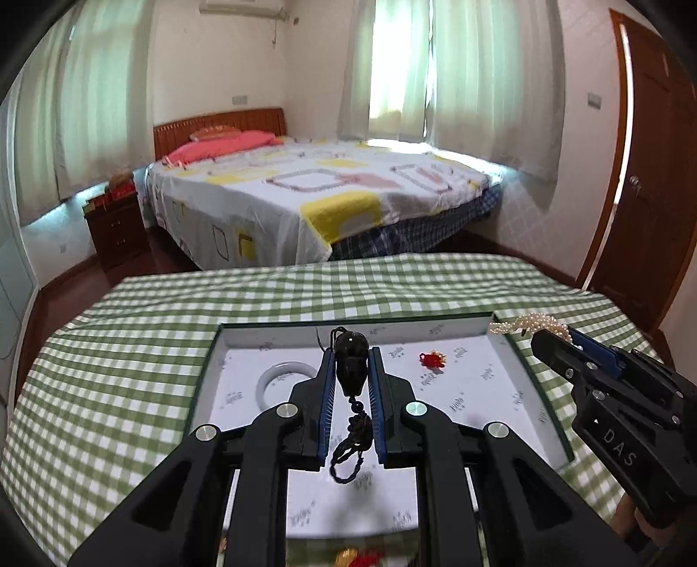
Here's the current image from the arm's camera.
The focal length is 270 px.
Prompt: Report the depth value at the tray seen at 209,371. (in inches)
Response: Maybe 9.1in.

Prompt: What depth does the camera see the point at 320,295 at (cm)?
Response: Estimated at 38.6cm.

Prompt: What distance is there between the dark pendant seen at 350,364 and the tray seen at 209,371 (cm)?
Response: Somewhere around 18.2cm.

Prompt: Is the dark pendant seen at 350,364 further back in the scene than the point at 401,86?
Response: Nope

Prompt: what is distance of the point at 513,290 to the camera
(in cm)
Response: The point at 513,290 sits about 40.8cm away.

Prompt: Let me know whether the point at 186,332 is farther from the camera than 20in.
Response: Nope

